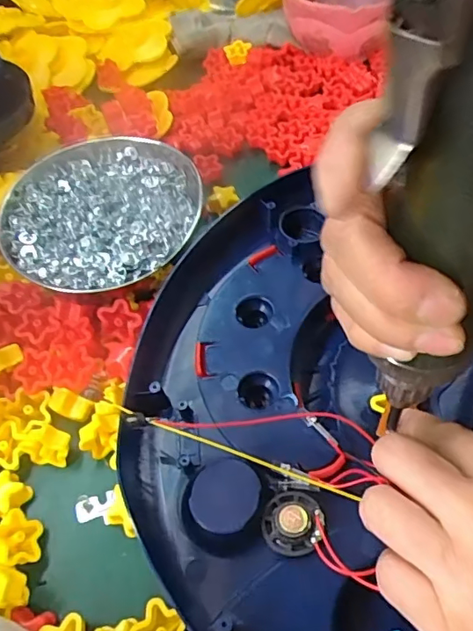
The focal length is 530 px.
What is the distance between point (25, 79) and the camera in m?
0.392

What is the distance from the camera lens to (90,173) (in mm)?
366

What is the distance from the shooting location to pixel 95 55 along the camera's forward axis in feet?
1.622

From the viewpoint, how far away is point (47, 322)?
31.9 centimetres

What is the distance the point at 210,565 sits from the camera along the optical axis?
233 mm

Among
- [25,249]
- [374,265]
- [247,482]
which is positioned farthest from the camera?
[25,249]

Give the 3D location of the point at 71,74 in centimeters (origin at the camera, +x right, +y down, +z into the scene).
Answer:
(-15.3, -22.4, 48.1)

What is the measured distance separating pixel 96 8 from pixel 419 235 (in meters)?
0.468

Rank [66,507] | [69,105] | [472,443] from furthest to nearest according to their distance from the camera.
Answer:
[69,105]
[66,507]
[472,443]

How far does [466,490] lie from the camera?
190 millimetres

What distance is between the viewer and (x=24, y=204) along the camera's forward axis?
0.348 meters

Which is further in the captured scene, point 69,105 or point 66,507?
point 69,105

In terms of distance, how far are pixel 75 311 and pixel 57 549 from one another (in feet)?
0.425

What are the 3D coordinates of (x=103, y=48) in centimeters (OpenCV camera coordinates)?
(-12.8, -25.7, 49.8)

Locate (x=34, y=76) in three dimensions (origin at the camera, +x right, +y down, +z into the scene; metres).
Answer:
(-0.187, -0.222, 0.481)

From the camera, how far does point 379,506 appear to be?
0.203 metres

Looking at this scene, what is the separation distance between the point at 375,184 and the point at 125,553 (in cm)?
22.1

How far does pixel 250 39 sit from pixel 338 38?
0.089m

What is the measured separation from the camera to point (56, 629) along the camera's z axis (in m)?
0.237

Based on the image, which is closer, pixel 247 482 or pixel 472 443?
pixel 472 443

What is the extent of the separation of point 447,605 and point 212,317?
0.180 metres

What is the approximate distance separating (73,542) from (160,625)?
0.063m

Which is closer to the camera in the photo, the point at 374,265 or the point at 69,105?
the point at 374,265
